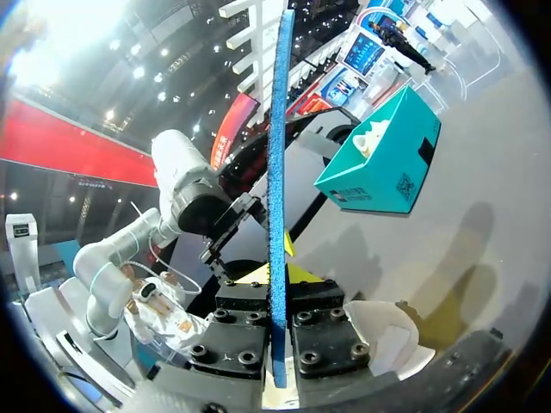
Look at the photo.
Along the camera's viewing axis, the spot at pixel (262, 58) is 5.209 m out.
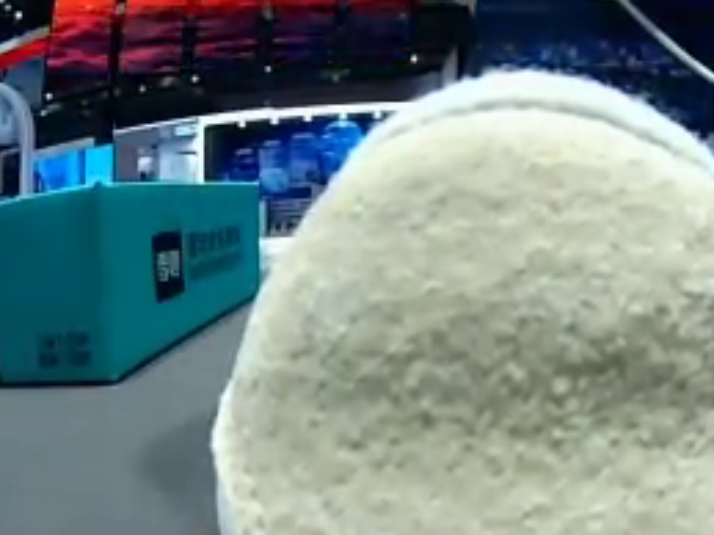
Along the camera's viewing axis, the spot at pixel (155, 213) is 0.467 m out.
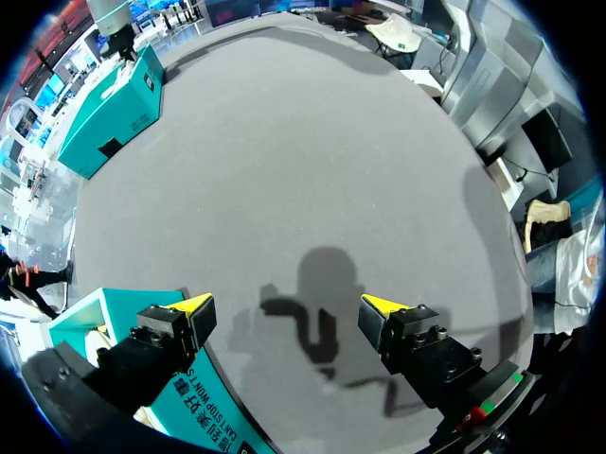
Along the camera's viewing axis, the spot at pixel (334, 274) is 0.240 m out.
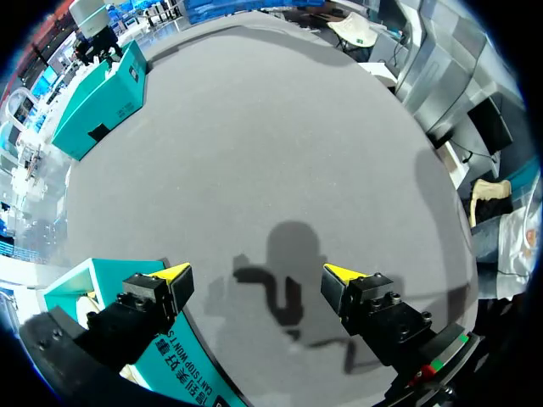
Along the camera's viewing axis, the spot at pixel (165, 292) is 0.069 m out.
